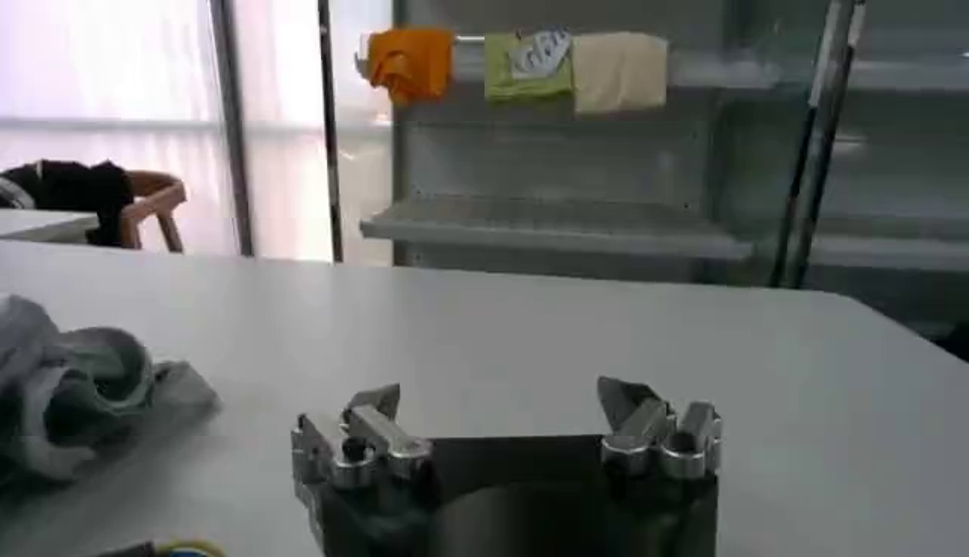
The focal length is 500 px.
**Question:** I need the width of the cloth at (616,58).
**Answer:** 186 millimeters

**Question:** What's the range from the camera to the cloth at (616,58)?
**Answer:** 1033 millimeters

